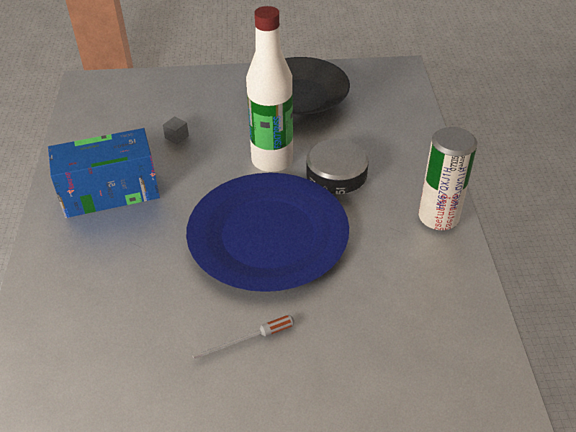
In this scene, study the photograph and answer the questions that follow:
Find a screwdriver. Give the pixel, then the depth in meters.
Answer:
(263, 330), 0.767 meters

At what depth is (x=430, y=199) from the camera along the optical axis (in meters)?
0.854

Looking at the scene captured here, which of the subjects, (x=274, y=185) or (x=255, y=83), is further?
(x=274, y=185)

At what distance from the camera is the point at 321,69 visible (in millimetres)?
1118

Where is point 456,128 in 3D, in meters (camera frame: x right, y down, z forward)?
(0.202, -0.104, 0.820)

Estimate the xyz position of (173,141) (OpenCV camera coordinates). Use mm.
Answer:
(-169, -110, 1015)

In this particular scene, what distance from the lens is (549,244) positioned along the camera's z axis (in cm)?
190.6

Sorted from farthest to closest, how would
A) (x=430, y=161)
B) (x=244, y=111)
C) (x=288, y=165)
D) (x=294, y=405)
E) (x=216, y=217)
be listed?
(x=244, y=111)
(x=288, y=165)
(x=216, y=217)
(x=430, y=161)
(x=294, y=405)

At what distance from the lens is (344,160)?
0.933 m

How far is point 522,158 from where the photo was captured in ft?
7.089

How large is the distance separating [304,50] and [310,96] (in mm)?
1580

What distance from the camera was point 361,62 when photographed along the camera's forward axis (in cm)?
116.1

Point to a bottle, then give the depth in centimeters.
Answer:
(270, 96), 87.8 centimeters

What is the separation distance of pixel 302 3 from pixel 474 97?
89.2 centimetres

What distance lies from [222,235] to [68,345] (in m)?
0.230

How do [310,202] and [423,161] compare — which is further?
[423,161]

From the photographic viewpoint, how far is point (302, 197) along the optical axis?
3.016ft

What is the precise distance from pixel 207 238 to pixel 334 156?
0.210m

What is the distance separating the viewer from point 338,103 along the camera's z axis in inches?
40.93
